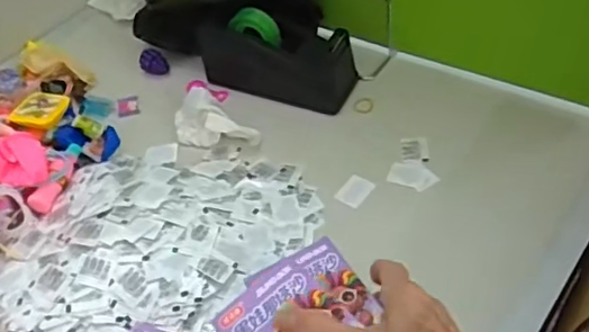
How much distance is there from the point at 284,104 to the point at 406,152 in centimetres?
13.9

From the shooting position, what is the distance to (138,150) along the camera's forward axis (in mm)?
617

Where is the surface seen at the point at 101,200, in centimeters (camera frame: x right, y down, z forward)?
(-16.2, 2.9, 54.2)

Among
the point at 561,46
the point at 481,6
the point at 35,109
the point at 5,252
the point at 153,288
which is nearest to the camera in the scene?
the point at 153,288

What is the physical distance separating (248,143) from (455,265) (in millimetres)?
223

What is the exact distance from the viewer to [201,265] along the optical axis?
1.637ft

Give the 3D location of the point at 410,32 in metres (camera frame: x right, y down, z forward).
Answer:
(0.149, -0.171, 0.821)

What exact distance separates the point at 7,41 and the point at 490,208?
562mm

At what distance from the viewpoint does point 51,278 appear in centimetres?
49.7

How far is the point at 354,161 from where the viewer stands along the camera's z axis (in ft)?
1.913

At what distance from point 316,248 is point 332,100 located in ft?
0.731

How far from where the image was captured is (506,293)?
1.563ft

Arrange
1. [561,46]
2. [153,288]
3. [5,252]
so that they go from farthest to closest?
[561,46] → [5,252] → [153,288]

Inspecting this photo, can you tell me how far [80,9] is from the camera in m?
0.786

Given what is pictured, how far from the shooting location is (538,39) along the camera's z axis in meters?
0.706

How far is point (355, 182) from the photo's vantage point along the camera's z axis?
1.857 feet

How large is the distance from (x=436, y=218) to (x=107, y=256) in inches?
10.55

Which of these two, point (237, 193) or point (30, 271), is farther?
point (237, 193)

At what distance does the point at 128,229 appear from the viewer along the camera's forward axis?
513 mm

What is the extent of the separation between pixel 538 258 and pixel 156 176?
1.057 feet

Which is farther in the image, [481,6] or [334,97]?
[481,6]

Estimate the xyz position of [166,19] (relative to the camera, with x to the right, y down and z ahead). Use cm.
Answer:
(-13.4, -15.3, 67.3)

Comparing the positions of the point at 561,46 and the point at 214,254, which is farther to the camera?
the point at 561,46
